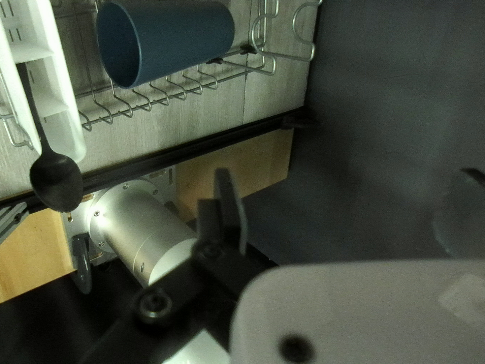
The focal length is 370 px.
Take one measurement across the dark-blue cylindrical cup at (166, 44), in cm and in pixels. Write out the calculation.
Actual size ≈ 15.7 cm
Opposite edges: (98, 44), (231, 44)
Apparent size = 231 - 98 = 133 px
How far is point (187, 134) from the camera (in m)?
0.569
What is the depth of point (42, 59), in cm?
33.1
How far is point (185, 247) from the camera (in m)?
0.422
